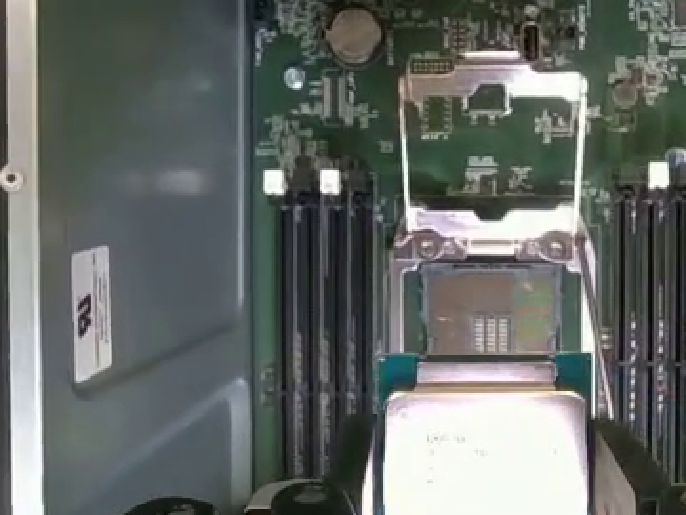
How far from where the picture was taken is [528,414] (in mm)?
151

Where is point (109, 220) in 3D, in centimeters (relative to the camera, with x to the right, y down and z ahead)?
(-5.6, -0.9, 19.0)

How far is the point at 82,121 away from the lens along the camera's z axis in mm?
170

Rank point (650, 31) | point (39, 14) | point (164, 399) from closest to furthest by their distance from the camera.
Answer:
point (39, 14) < point (164, 399) < point (650, 31)

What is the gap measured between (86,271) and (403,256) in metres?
0.126

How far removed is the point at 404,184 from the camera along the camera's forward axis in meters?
0.257

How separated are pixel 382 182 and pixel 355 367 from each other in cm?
7.0

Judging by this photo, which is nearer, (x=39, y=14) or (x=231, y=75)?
(x=39, y=14)

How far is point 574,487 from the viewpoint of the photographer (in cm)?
14.9

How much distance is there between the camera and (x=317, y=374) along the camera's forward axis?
289mm

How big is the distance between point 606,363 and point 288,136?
0.475 feet

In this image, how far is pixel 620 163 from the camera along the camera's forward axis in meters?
0.264

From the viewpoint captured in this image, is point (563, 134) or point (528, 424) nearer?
point (528, 424)

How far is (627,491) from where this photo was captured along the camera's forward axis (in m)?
0.120

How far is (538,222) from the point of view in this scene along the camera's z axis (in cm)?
26.2

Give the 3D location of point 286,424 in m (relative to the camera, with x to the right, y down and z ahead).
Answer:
(-0.020, 0.062, 0.292)

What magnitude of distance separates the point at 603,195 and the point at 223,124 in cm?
13.8
